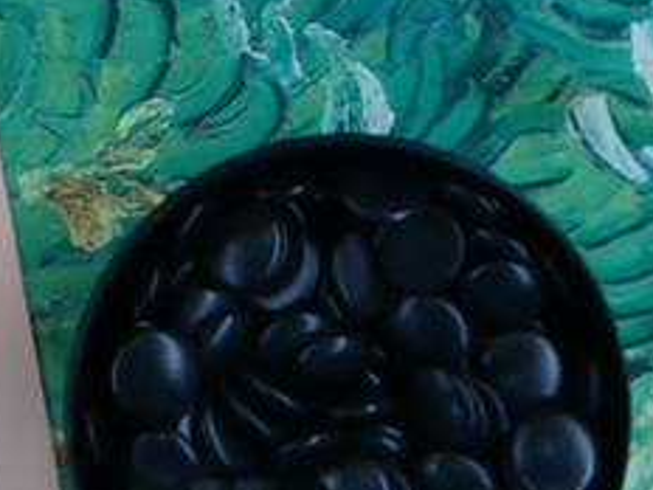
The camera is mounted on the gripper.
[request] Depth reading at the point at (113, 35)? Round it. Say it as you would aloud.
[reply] thirty-three centimetres
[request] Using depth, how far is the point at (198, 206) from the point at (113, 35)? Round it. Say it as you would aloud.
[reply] six centimetres
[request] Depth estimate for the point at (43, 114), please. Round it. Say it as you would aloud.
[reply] thirty-three centimetres
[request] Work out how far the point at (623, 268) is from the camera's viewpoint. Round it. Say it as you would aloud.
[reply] thirty-five centimetres
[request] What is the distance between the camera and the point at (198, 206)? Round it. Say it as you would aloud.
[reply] thirty centimetres
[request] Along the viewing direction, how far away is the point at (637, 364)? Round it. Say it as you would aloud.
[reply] thirty-five centimetres
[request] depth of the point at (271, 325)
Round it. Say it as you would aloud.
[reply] thirty centimetres
